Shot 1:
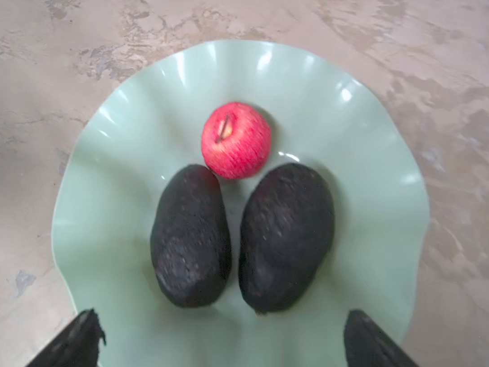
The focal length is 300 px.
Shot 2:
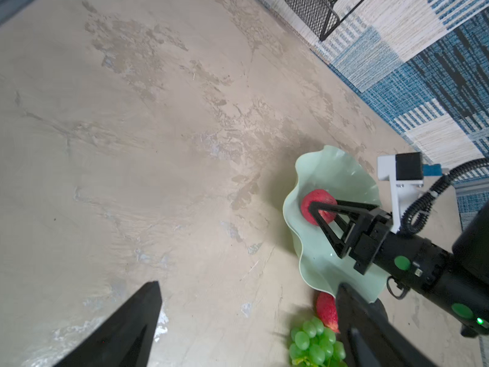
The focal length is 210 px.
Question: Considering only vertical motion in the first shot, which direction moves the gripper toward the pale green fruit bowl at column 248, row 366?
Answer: Down

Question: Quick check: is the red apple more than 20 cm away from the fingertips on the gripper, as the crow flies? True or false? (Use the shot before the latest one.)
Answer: False

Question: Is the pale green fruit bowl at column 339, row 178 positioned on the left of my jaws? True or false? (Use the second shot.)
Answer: False

